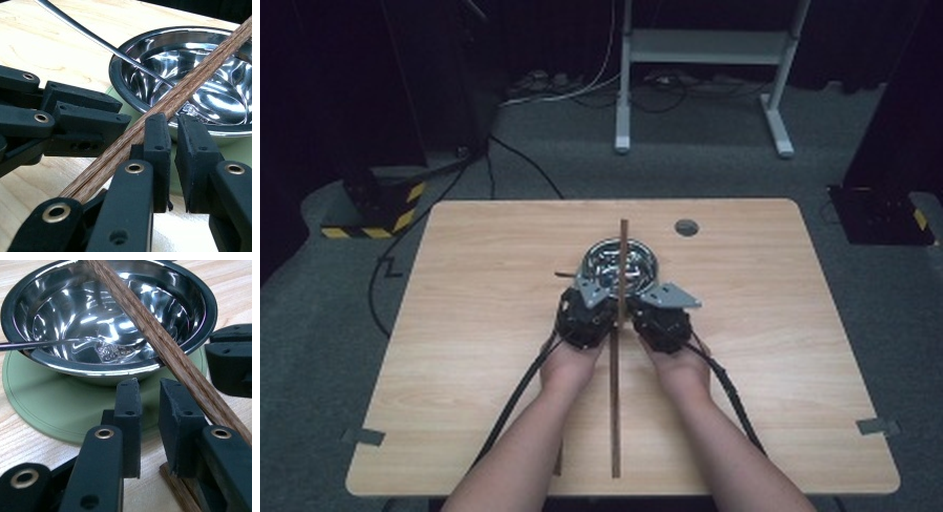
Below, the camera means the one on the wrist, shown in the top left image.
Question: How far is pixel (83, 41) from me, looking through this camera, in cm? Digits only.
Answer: 30.7

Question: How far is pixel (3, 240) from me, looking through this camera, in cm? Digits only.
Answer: 13.6

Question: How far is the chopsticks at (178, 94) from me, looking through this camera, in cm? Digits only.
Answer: 11.7

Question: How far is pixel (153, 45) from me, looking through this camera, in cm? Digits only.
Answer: 20.0

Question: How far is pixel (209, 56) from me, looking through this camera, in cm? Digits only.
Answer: 15.0

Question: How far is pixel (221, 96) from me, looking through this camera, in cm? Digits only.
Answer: 18.5

